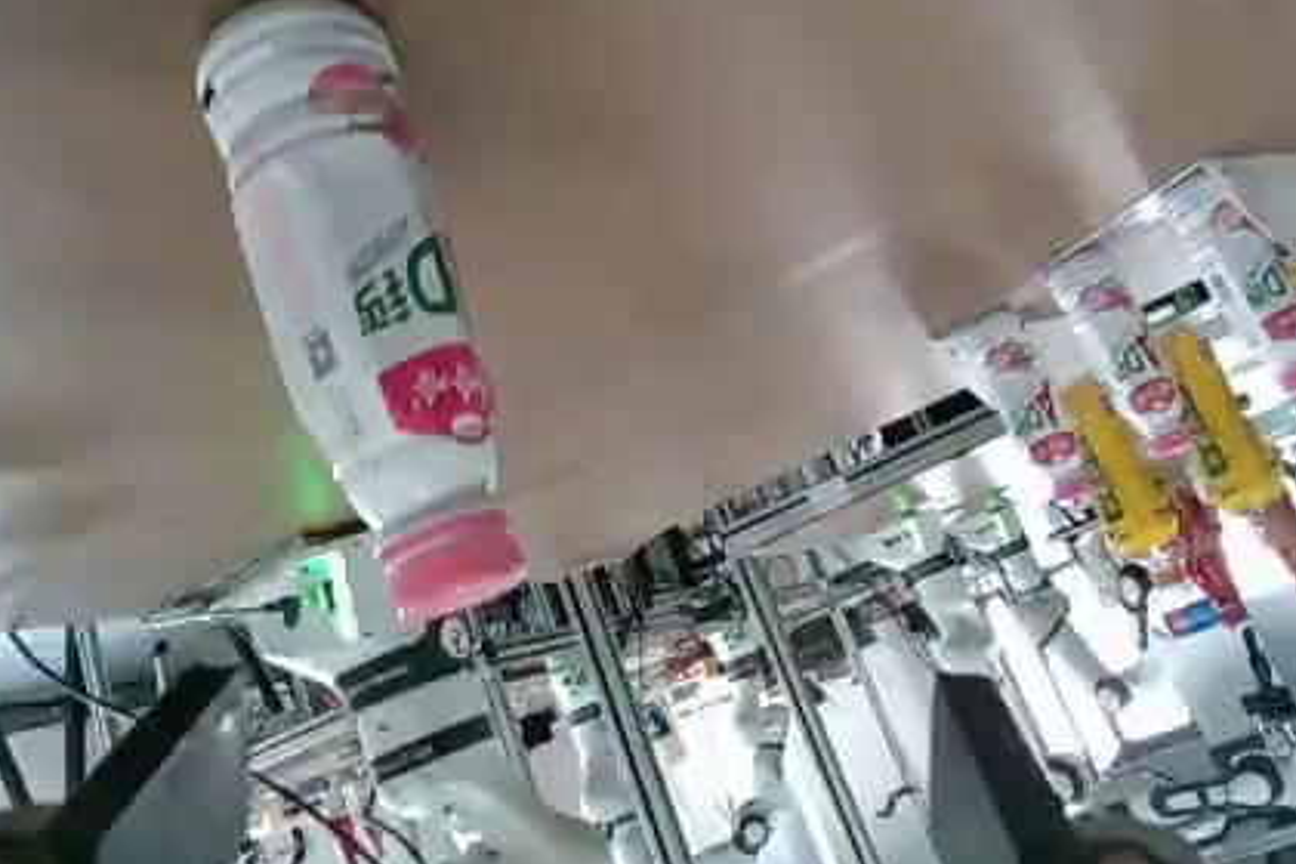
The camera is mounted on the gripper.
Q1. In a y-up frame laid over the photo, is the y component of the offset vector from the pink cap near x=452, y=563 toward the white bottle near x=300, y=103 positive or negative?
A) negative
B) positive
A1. B) positive

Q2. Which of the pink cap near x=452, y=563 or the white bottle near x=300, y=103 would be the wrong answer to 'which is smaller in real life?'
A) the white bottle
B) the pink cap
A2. A) the white bottle

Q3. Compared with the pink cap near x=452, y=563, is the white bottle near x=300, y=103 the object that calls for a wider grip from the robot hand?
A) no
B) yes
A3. B) yes

